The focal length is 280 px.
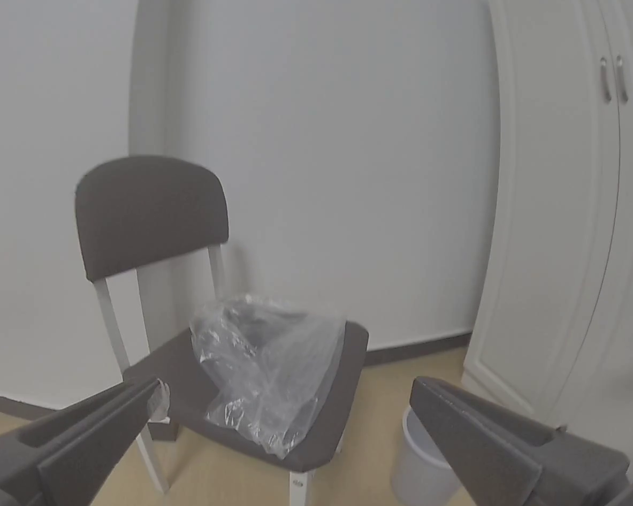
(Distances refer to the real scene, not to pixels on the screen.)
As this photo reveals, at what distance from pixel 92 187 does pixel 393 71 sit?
0.961m

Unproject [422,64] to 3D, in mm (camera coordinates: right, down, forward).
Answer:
(406, -677, 860)

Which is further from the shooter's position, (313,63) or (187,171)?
(313,63)

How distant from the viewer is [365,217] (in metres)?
0.951

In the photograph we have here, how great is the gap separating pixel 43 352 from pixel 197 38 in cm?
104.8

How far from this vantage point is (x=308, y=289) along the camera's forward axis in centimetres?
96.5

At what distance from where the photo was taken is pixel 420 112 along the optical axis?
90.3 cm

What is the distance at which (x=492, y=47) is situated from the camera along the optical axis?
90.5cm

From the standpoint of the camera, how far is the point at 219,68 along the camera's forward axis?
0.706 metres

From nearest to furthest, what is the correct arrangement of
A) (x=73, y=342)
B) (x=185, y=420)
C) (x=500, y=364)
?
1. (x=185, y=420)
2. (x=73, y=342)
3. (x=500, y=364)

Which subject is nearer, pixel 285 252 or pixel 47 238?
pixel 47 238

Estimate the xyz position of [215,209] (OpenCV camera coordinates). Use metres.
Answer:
(-0.240, -0.104, 0.626)

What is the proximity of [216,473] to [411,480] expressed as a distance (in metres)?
0.503

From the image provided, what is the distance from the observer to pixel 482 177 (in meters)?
1.037

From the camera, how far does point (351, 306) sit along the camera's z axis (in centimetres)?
102.7

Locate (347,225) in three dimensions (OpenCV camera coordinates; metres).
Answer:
(0.106, -0.092, 0.941)

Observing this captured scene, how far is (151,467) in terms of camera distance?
462 mm

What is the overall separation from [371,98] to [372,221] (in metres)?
0.419

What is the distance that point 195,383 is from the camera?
1.275 feet

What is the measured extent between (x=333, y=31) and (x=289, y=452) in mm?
1079

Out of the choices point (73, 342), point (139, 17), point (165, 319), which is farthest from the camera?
point (165, 319)

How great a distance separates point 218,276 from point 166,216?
246 millimetres

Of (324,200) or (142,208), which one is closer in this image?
(142,208)
